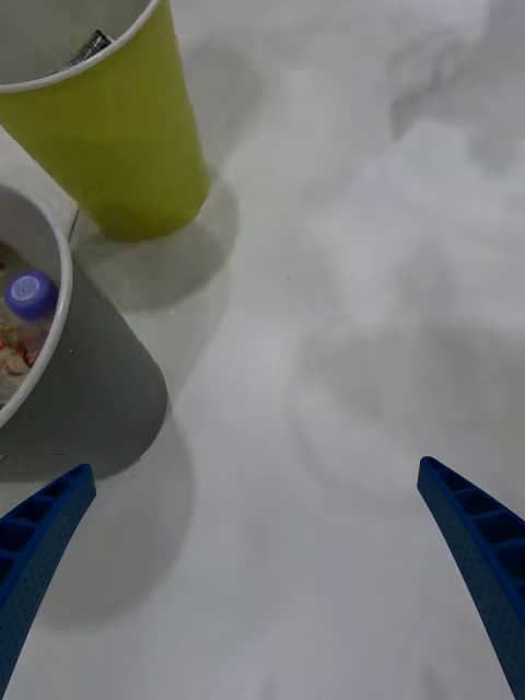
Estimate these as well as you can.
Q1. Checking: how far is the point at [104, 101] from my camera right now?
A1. Maybe 13.5 in.

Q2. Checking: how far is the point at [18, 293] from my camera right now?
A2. Maybe 10.6 in.

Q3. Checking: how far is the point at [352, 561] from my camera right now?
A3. Maybe 14.4 in.

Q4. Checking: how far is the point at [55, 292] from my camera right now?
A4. Maybe 10.9 in.

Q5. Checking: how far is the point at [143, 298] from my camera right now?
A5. Maybe 19.7 in.

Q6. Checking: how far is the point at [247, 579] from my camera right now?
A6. Maybe 14.8 in.

